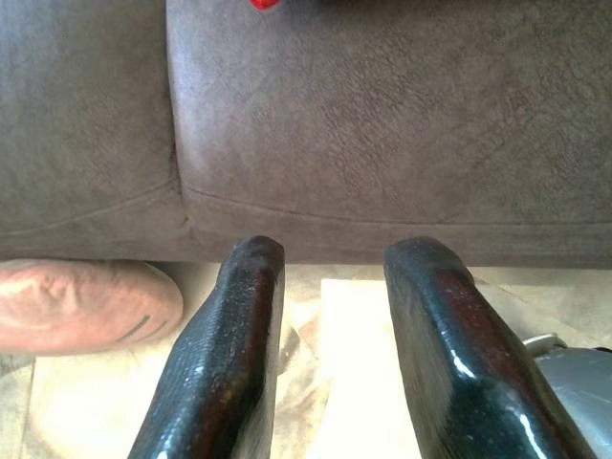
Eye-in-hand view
larger camera distance the surface at (x=483, y=85) or the surface at (x=426, y=174)	the surface at (x=426, y=174)
estimated depth of the surface at (x=295, y=33)	237 millimetres
the surface at (x=131, y=126)/the surface at (x=587, y=234) closer to camera	the surface at (x=587, y=234)
greater camera distance (the surface at (x=51, y=273), the surface at (x=294, y=436))	the surface at (x=294, y=436)
dist the surface at (x=51, y=273) to the surface at (x=426, y=174)	462 millimetres
